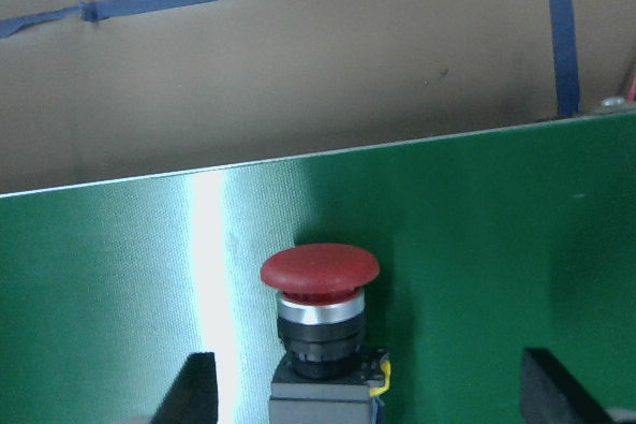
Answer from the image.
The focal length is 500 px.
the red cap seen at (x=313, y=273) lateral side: left
